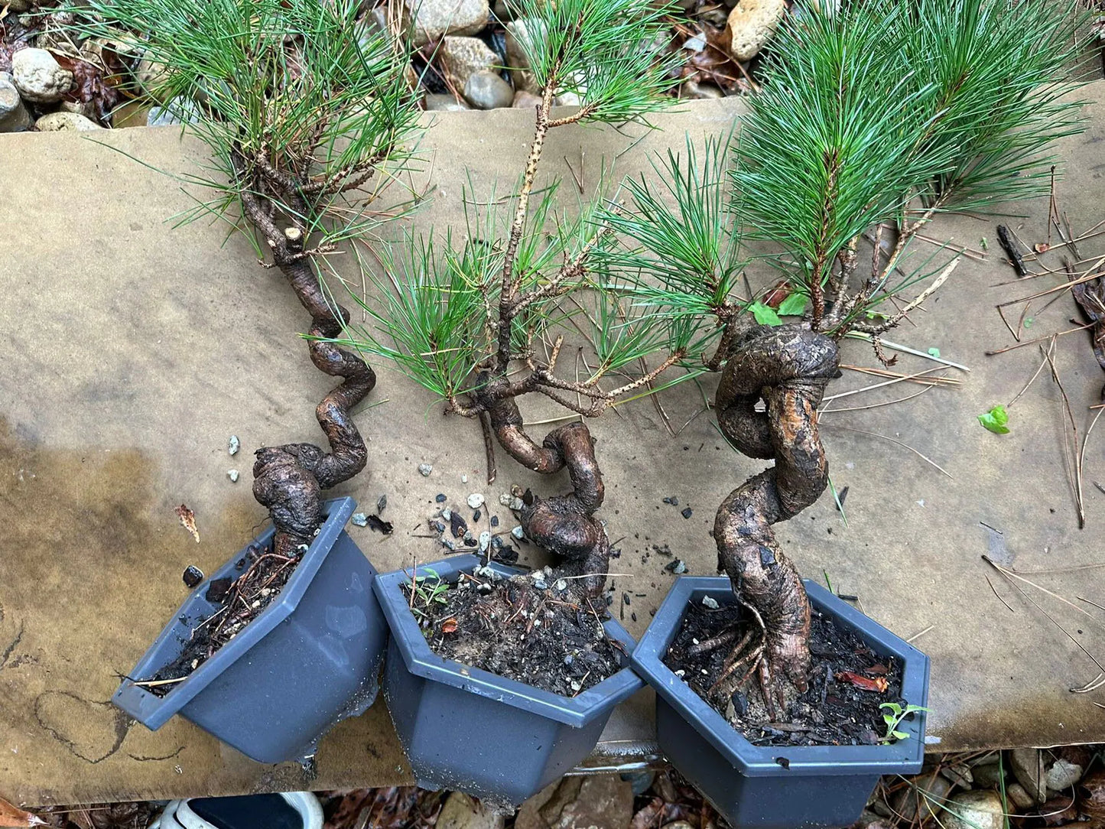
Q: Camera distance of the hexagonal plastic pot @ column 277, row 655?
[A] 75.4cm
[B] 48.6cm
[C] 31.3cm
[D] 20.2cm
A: [B] 48.6cm
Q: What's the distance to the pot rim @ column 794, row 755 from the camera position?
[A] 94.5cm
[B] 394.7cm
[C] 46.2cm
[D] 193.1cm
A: [C] 46.2cm
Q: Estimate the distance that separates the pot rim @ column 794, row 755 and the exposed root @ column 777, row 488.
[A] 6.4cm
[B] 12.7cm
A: [B] 12.7cm
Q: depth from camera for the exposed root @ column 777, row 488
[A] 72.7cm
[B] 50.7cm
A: [B] 50.7cm
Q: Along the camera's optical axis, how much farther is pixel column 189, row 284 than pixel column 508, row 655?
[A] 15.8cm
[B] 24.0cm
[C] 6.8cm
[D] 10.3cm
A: [D] 10.3cm
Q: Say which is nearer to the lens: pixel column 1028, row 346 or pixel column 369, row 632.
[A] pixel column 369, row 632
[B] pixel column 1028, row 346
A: [A] pixel column 369, row 632
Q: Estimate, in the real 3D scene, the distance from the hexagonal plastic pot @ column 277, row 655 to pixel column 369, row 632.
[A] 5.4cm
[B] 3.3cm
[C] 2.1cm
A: [A] 5.4cm
